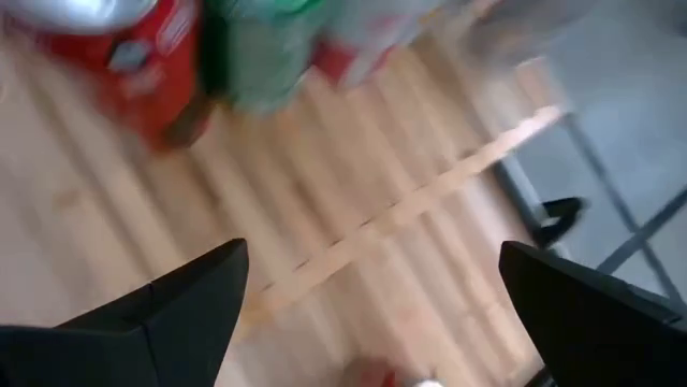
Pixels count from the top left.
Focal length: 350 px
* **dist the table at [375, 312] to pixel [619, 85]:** 1755 millimetres
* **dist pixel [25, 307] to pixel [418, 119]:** 276 millimetres
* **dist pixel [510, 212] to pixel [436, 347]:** 213 millimetres
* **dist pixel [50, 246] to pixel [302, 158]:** 155 millimetres
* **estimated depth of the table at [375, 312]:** 414 millimetres
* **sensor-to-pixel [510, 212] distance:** 491 millimetres
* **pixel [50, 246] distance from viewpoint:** 195 millimetres
